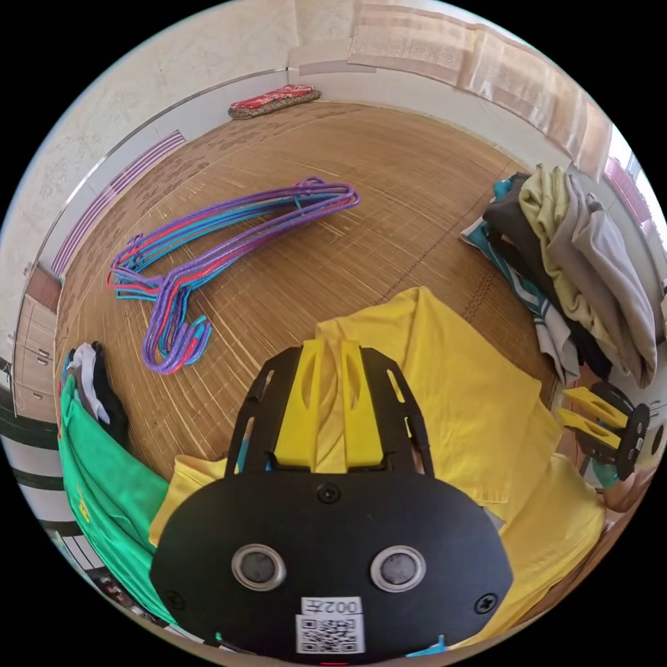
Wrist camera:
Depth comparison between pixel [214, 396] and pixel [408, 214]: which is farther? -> pixel [408, 214]
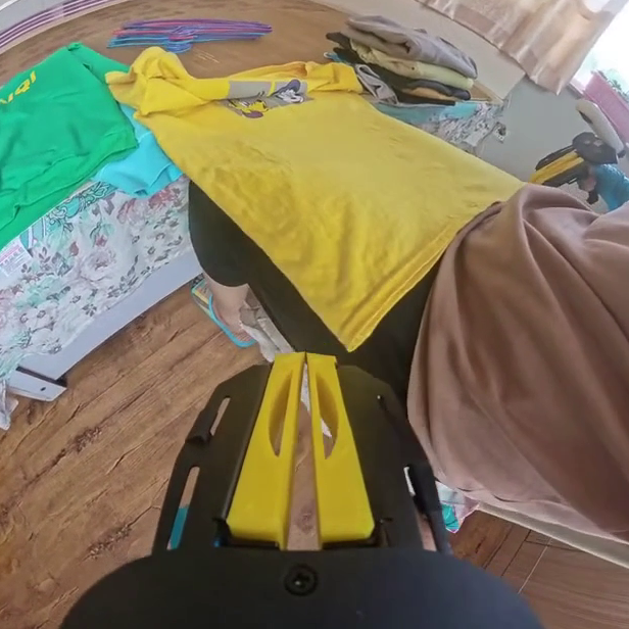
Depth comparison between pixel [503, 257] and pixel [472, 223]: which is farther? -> pixel [472, 223]
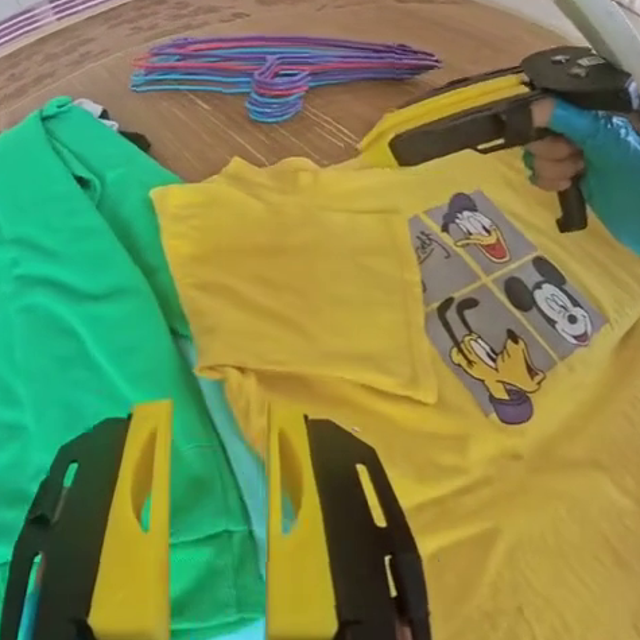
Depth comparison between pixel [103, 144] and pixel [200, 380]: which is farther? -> pixel [103, 144]
